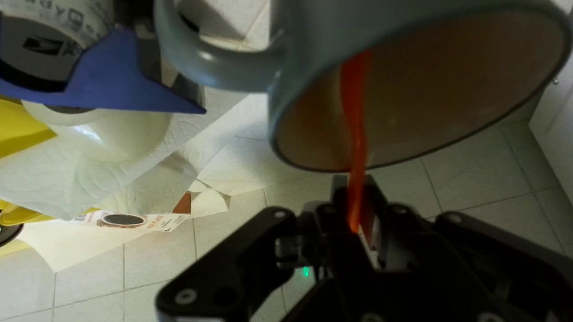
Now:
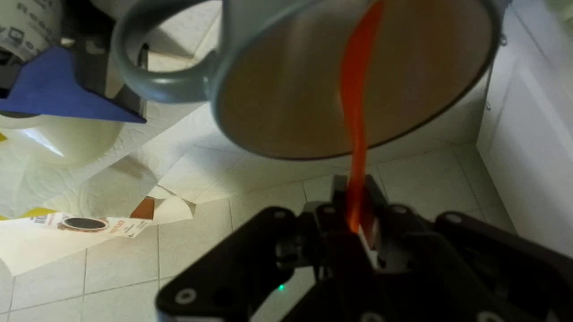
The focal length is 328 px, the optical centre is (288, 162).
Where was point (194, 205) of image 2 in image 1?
[229, 198]
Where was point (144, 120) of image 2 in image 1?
[203, 110]
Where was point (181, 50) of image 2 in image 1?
[233, 31]
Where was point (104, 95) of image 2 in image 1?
[163, 84]
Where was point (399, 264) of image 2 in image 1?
on the gripper
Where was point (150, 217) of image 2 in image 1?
[188, 211]
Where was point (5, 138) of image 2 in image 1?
[55, 136]
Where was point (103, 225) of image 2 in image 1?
[141, 221]
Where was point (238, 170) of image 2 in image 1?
[276, 160]
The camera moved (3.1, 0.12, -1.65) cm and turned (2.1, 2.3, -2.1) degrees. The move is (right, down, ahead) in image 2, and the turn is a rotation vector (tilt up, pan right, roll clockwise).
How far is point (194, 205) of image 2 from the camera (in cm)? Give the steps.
Match in image 1: (229, 198)
Lens distortion: small
Corrected for the turn = (229, 198) rotated by (-2.1, -2.3, 2.1) degrees = (213, 208)
Parallax in x = 213 - 194 = 19 px
Pixels from centre = 213 - 288 = -75 px
Depth = (focal length · move right - pixels from centre · move ahead) / parallax = (328 · 3.1 - (-75) · (-1.65)) / 19 = (1016.8 - 123.75) / 19 = 893.05 / 19 = 47.0 cm
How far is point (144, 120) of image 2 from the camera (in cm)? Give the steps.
Match in image 1: (203, 110)
Lens distortion: small
Corrected for the turn = (203, 110) rotated by (-2.1, -2.3, 2.1) degrees = (191, 118)
Parallax in x = 191 - 144 = 47 px
Pixels from centre = 191 - 288 = -97 px
Depth = (focal length · move right - pixels from centre · move ahead) / parallax = (328 · 3.1 - (-97) · (-1.65)) / 47 = (1016.8 - 160.05) / 47 = 856.75 / 47 = 18.2 cm
